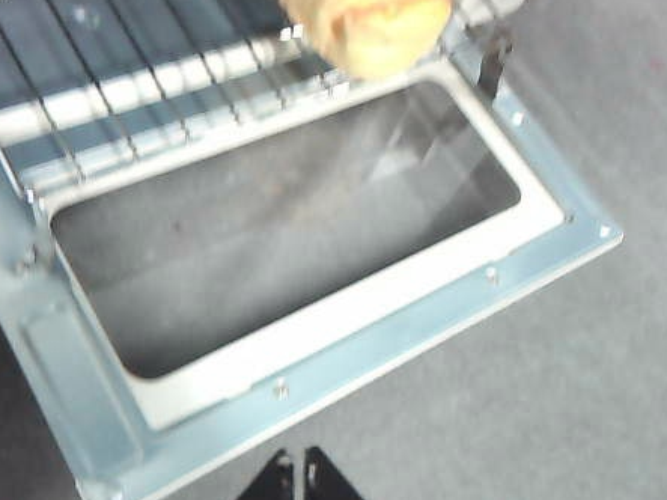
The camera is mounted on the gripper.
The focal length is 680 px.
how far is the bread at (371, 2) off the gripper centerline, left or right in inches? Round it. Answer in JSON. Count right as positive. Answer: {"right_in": 1}
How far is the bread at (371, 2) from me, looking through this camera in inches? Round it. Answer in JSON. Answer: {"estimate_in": 11}
